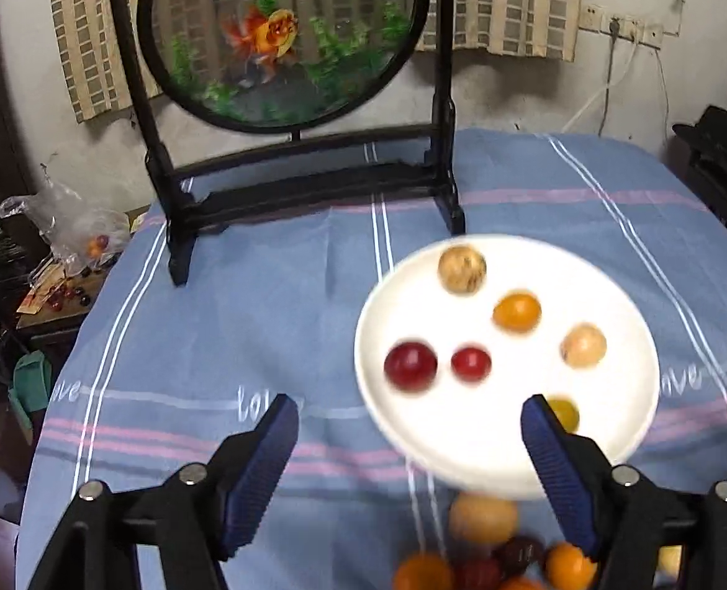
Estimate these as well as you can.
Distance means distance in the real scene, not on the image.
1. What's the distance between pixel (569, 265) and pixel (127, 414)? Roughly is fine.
My estimate is 446 millimetres.
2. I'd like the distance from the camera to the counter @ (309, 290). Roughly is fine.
It's about 378 millimetres away.
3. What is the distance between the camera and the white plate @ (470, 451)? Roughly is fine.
The camera is 248 millimetres from the white plate @ (470, 451).
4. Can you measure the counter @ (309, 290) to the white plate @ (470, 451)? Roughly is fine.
Approximately 217 millimetres.
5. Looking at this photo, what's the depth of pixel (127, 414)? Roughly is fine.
I'd estimate 290 millimetres.
